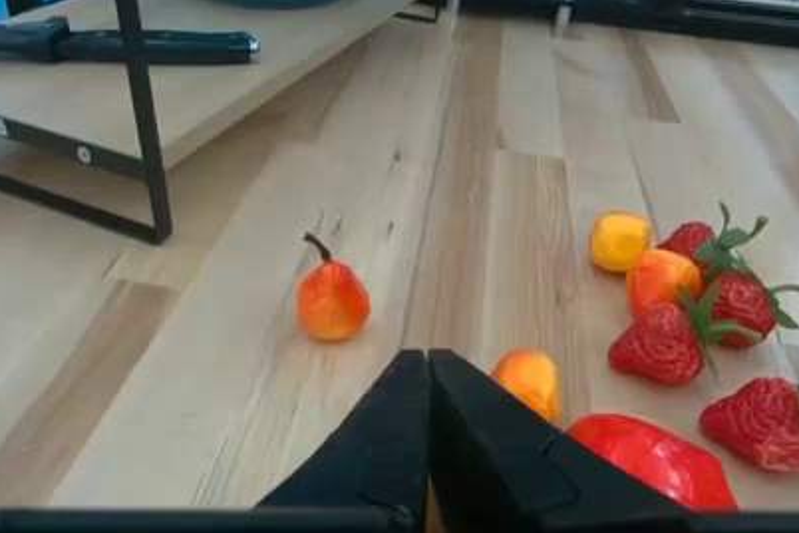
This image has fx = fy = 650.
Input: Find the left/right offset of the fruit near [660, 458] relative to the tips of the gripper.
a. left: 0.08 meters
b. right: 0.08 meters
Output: b. right: 0.08 meters
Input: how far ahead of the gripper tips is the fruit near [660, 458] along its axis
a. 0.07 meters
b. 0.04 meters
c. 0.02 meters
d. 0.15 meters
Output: a. 0.07 meters
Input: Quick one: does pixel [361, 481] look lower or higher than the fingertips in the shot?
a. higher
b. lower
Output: b. lower
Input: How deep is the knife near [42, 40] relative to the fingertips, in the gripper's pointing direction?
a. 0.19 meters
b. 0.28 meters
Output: b. 0.28 meters
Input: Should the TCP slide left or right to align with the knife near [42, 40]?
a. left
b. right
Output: a. left
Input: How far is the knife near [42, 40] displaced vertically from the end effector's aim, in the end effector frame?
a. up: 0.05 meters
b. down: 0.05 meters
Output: a. up: 0.05 meters
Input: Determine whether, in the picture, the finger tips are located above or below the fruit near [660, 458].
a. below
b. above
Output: b. above
